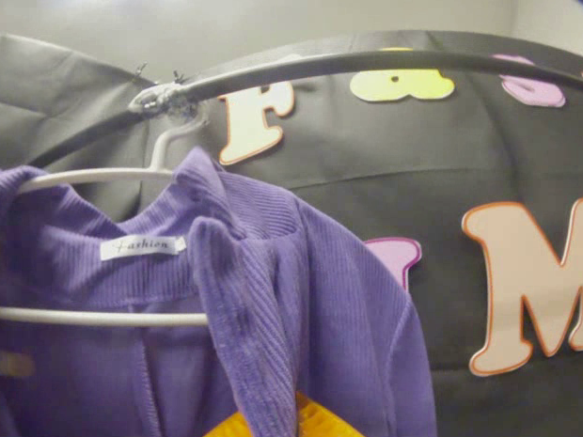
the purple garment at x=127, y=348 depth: 13cm
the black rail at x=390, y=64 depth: 17cm
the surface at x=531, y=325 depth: 32cm
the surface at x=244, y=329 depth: 11cm
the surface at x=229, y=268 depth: 12cm
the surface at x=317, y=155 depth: 58cm
